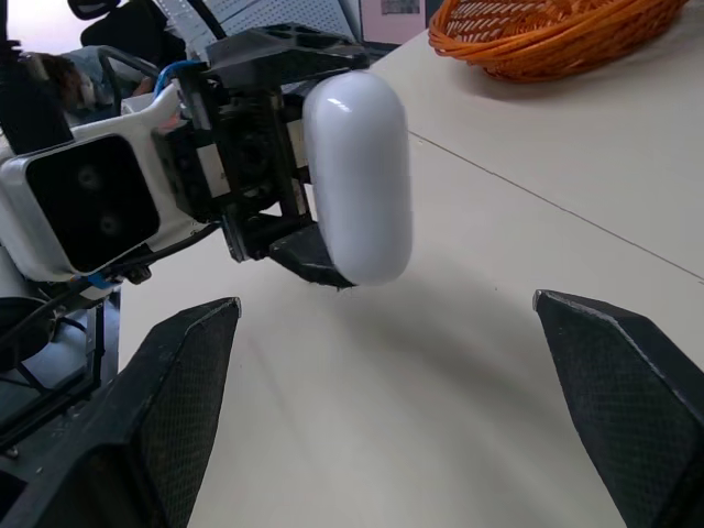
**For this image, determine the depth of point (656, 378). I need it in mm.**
Roughly 63 mm from the viewpoint.

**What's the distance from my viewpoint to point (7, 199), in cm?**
Its depth is about 12.5 cm.

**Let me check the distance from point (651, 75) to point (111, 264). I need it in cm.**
Somewhere around 44.1 cm.

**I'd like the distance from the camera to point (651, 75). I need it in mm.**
I'd say 371 mm.

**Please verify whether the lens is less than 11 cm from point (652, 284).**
No.

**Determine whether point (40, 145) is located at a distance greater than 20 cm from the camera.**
No.

